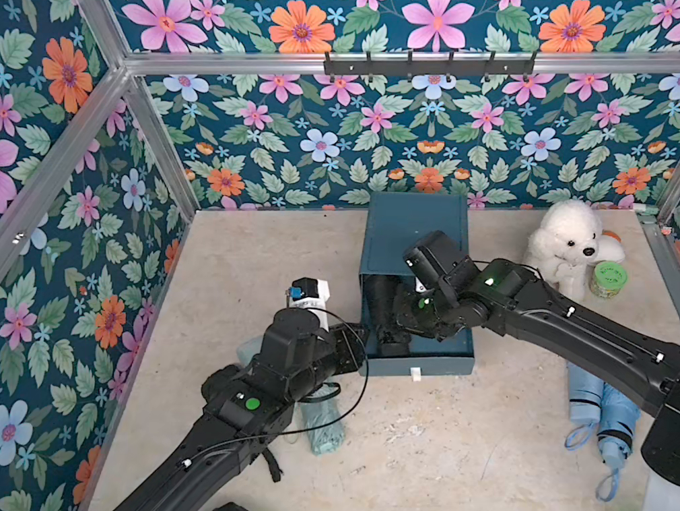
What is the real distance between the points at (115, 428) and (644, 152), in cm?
124.4
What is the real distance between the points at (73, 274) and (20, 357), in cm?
16.3
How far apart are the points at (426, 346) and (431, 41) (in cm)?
56.6
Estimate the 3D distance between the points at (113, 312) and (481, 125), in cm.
84.4
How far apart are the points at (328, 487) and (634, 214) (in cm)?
95.2
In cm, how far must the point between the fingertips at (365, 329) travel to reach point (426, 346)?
11.2
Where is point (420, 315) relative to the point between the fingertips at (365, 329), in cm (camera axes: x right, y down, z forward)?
8.4, -3.3, -8.7
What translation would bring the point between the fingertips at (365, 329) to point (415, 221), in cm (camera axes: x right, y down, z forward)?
8.3, -18.1, 10.7
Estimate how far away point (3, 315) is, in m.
0.705
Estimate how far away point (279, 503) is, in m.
0.816
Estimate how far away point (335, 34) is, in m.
0.917
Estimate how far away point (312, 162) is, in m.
1.150
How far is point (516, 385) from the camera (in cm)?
93.7
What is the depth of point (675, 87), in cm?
100.6
